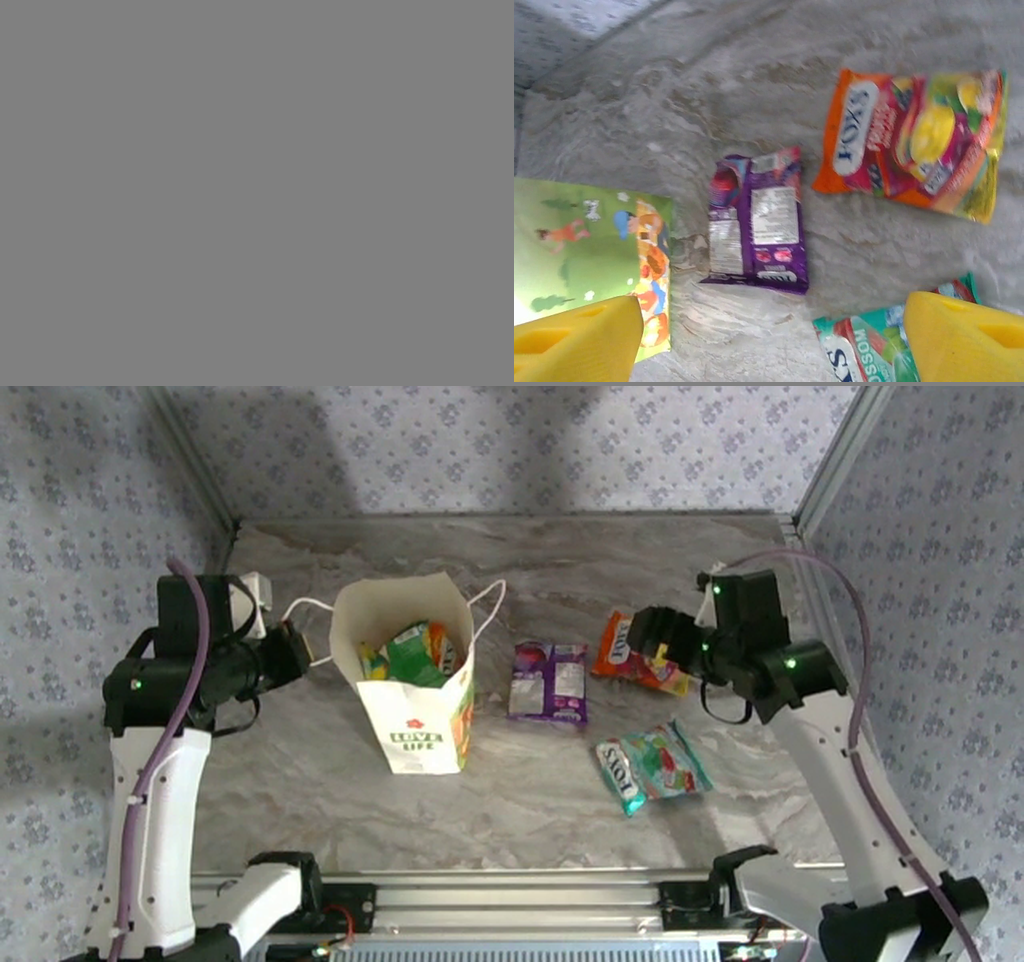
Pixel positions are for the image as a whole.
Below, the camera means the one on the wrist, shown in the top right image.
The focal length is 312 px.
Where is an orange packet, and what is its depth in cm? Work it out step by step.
Position in the image: (913, 143)
Edge pixels: (828, 116), (1002, 149)
Size in the image = sqrt((1002 - 828)**2 + (149 - 116)**2) = 177 px
Real size ~ 16.1 cm
Depth = focal length * real size / size in the image = 312 * 16.1 / 177 = 28.4 cm
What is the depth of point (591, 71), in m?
0.612
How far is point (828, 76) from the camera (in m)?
0.363
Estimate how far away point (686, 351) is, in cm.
39.4
